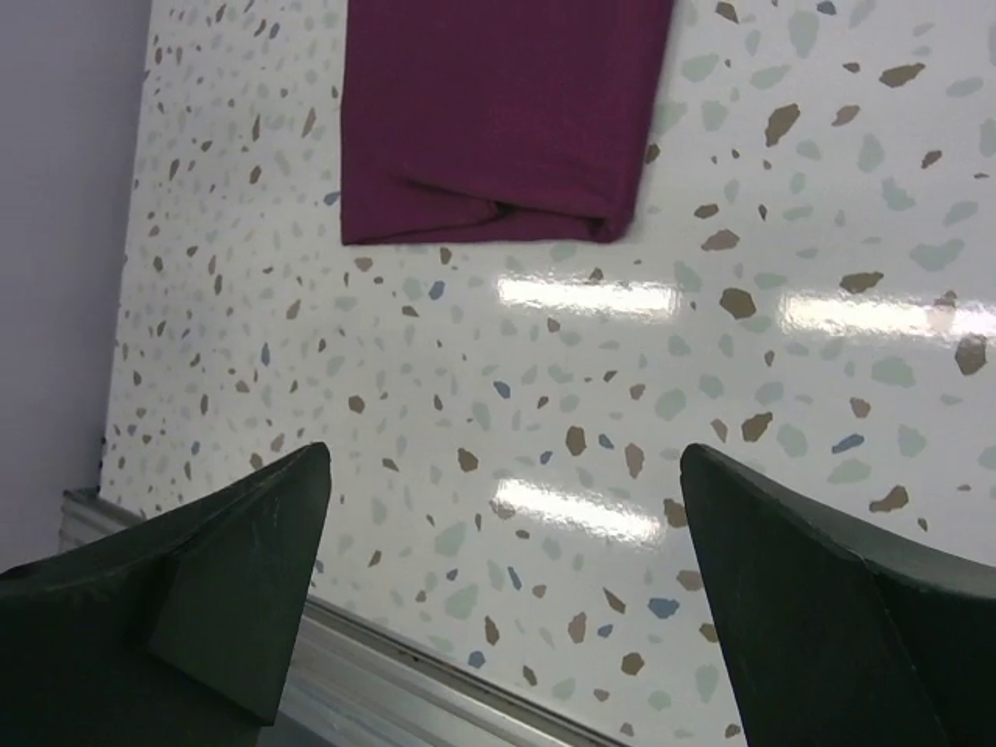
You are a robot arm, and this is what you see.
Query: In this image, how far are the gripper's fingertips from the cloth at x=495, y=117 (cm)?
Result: 34.5 cm
